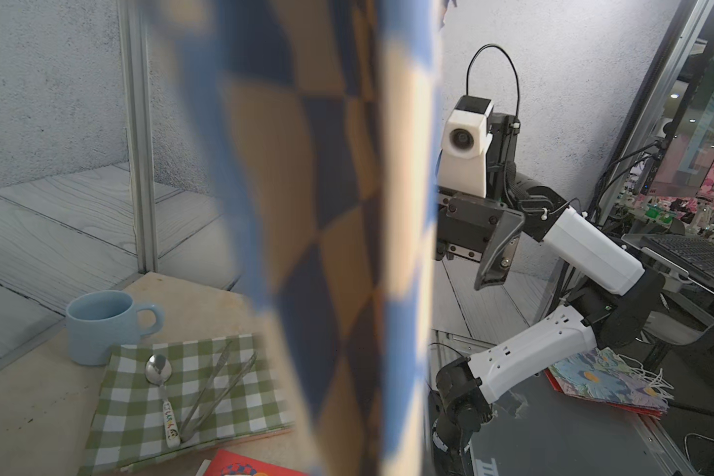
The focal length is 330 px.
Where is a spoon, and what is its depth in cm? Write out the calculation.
Location: (158, 368)
Endpoints: (156, 354), (167, 447)
Span in pixels = √((167 - 156)² + (447 - 354)²) = 94 px
Physical span ≈ 15.4 cm
Distance from the camera = focal length × physical span / span in pixels = 330 × 15.4 / 94 = 54.1 cm
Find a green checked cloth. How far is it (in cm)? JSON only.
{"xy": [125, 440], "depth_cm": 45.7}
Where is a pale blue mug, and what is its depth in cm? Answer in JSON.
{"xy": [102, 313], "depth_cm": 58.1}
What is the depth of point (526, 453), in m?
0.618
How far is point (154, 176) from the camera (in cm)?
75.4
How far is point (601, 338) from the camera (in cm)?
50.7
